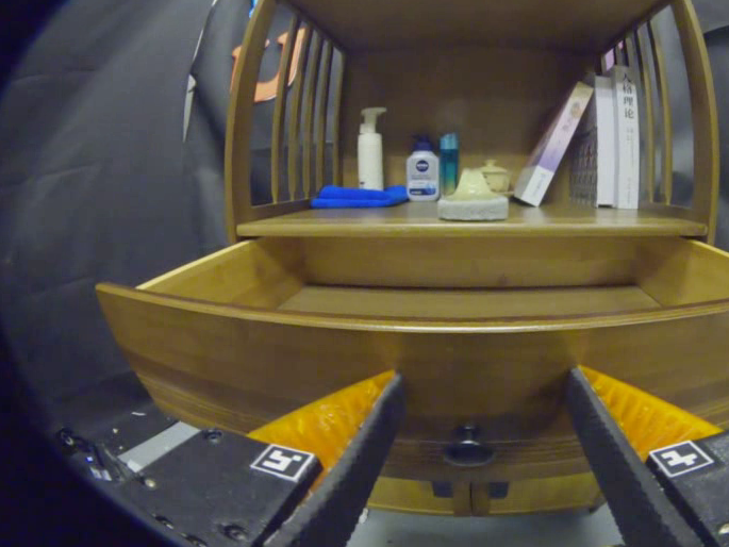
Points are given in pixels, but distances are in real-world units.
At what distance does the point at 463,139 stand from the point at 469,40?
237 mm

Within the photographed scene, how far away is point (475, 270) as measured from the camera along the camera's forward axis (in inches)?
16.98

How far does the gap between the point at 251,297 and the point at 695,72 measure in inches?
23.16

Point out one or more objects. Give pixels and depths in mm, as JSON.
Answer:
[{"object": "drawer", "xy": [470, 351], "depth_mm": 141}, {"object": "desk", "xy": [470, 221], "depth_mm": 320}, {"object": "blue cloth", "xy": [359, 196], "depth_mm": 538}]

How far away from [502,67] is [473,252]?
44.6 cm

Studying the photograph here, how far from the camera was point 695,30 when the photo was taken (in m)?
0.13

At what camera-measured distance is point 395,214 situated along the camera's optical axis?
0.43m

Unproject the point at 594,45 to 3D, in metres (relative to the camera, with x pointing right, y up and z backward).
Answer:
(0.382, 0.490, -0.384)

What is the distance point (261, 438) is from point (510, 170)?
0.63 meters

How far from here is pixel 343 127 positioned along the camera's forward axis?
65.1 cm

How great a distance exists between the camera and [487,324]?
137mm

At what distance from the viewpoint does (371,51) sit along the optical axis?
1.885 feet

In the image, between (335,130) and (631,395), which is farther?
(335,130)

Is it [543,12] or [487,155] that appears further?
[487,155]

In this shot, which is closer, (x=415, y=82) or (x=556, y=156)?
(x=556, y=156)

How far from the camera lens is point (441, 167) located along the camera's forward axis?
0.59 meters

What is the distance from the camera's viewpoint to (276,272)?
17.17 inches

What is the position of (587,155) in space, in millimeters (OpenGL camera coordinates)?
(341, 213, -424)
